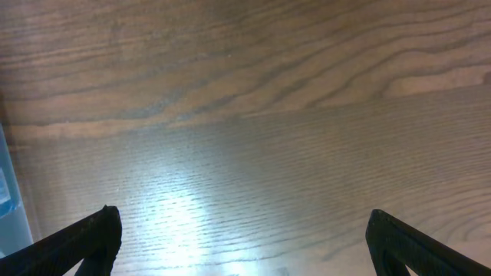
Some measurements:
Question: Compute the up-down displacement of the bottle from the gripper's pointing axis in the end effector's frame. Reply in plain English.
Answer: Roughly 13.4 centimetres down.

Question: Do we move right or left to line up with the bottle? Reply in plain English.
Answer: My answer: left.

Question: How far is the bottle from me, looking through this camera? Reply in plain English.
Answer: Maybe 26.0 centimetres.

